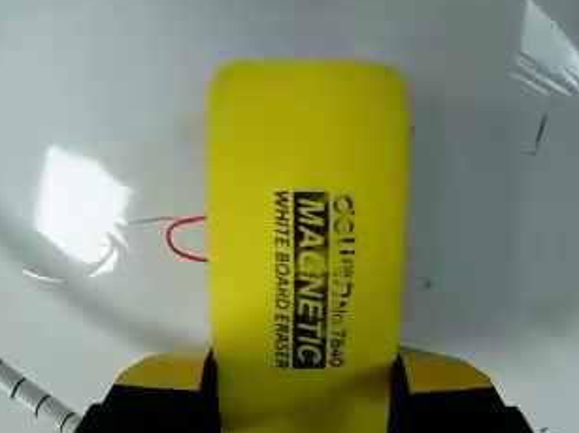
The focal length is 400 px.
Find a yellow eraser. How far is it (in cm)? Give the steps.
Location: (308, 134)
Edges: (210, 259), (402, 259)
Apparent size = 402 − 210 = 192 px
True size ≈ 4.3 cm
Distance from the camera = focal length × true size ÷ apparent size = 400 × 4.3 ÷ 192 = 9.0 cm
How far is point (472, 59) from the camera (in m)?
0.131
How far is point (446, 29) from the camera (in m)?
0.130
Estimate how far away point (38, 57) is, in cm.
12.2
